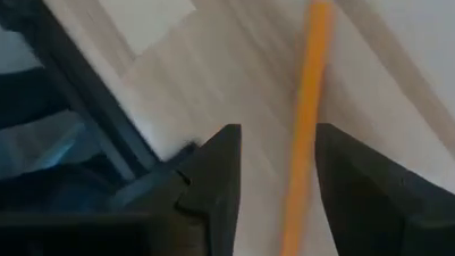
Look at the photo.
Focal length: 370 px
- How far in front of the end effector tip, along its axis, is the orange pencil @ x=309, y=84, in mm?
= 32
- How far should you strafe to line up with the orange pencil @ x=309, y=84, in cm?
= right: 1.4
